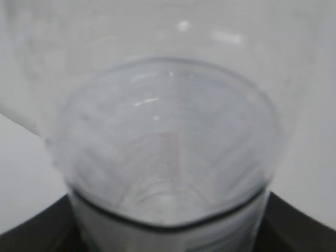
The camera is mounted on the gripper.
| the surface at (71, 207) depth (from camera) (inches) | 3 |
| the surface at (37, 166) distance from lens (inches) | 17 |
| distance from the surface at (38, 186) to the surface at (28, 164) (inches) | 2 |
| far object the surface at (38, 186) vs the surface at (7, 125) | surface at (7, 125) |
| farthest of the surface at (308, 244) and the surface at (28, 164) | surface at (28, 164) |
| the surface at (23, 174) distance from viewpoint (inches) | 16 |
